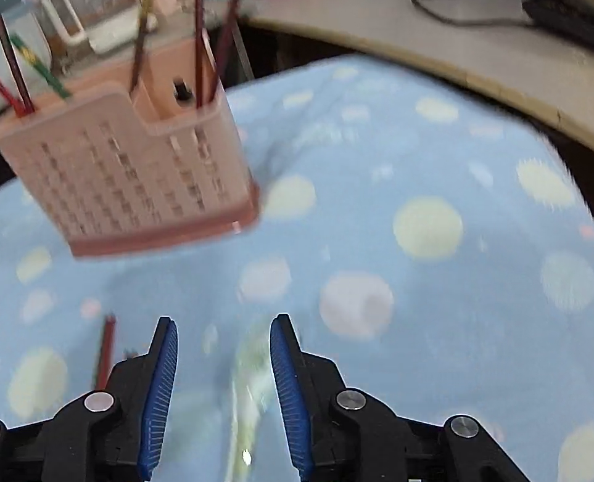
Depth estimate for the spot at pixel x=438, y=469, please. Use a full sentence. The spot at pixel x=438, y=469 lies at roughly 2.7 inches from the camera.
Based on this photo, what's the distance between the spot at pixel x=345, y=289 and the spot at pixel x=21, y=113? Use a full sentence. The vector from the spot at pixel x=345, y=289 to the spot at pixel x=21, y=113 has a length of 11.8 inches.
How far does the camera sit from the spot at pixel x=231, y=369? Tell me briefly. The depth of the spot at pixel x=231, y=369 is 8.8 inches.
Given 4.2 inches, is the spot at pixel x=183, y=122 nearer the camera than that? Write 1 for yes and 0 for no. 0
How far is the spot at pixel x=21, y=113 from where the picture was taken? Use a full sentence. Relative to the camera, the spot at pixel x=21, y=113 sits at a depth of 10.0 inches.
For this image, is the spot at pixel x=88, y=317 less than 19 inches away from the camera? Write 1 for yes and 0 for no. 1
